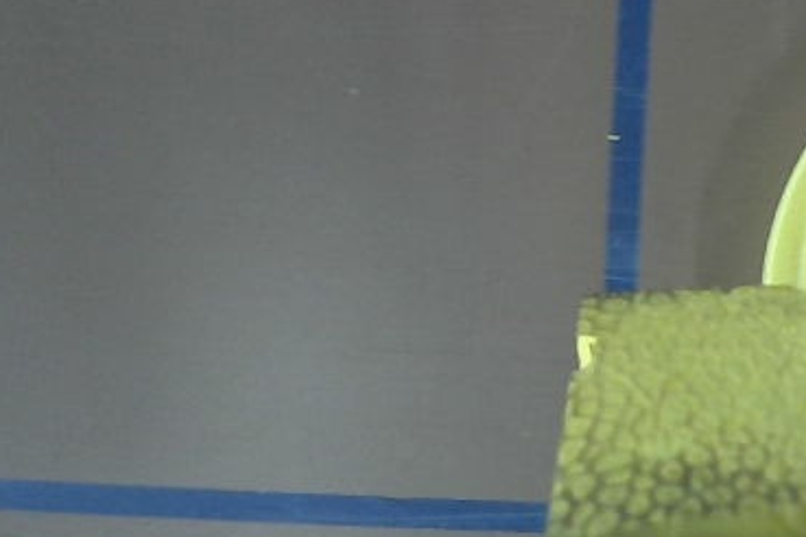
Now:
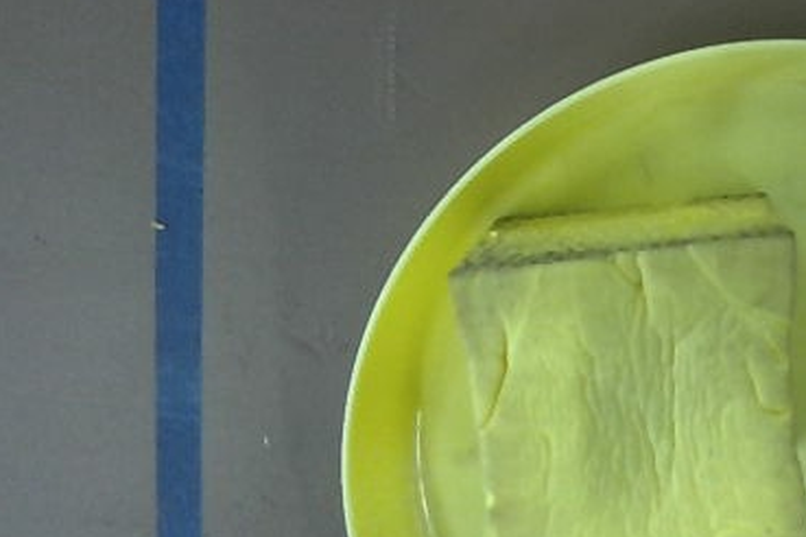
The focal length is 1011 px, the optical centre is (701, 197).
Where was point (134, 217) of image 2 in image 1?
[596, 132]
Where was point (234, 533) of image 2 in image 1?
hidden
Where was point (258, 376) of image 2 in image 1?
[680, 248]
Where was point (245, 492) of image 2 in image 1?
hidden
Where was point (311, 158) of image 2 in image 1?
[722, 86]
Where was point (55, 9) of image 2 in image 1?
out of view
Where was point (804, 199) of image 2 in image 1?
out of view
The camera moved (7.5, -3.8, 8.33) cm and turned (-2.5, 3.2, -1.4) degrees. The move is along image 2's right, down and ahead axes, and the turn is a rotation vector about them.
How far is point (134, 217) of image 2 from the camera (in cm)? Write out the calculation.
Same point in image 1: (596, 132)
Lens distortion: small
Corrected for the turn = (596, 132) rotated by (2.5, -3.2, 1.4) degrees = (540, 84)
Parallax in x = 540 − 134 = 406 px
Pixels from centre = 540 − 701 = -161 px
Depth = (focal length × move right − pixels from centre × move ahead) ÷ parallax = (1011 × 7.5 − (-161) × 8.33) ÷ 406 = (7582.5 − (-1341.13)) ÷ 406 = 8923.63 ÷ 406 = 22.0 cm
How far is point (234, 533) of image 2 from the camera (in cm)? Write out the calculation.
Same point in image 1: hidden, so can't triangulate
Estimated depth ≈ 23.1 cm
